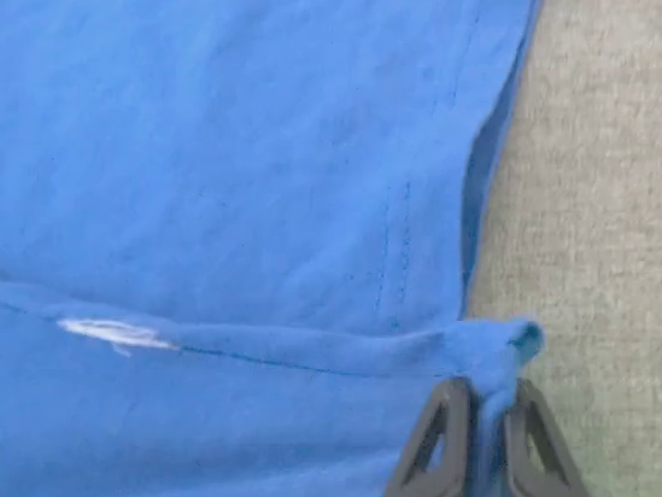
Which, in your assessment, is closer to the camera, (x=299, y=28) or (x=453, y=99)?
(x=453, y=99)

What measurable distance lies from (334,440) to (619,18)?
12.7 centimetres

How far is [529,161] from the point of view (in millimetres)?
133

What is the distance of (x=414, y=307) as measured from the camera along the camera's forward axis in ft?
0.381

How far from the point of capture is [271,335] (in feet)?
0.400

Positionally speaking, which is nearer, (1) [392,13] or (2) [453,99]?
(2) [453,99]

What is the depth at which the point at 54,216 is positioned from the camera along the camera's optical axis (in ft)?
0.532

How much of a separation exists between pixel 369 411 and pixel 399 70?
86mm

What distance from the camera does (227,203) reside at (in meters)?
0.147

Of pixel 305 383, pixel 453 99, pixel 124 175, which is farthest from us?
pixel 124 175

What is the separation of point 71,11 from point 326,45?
0.286ft

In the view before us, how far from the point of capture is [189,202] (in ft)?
0.495

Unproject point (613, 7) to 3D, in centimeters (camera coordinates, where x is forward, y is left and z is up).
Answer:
(15.1, -7.3, 6.4)

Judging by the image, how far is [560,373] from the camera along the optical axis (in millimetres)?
107

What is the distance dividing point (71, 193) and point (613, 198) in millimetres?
129

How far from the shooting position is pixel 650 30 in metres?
0.143

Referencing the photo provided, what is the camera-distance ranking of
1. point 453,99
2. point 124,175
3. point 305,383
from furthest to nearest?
point 124,175 → point 453,99 → point 305,383

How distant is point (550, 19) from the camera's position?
0.508 feet

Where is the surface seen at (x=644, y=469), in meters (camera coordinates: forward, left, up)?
(0.093, -0.055, -0.039)

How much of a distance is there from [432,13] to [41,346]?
0.119m

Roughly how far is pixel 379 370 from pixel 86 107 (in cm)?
11.4

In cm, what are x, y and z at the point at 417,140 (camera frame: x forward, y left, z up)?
(13.7, -1.9, 2.4)
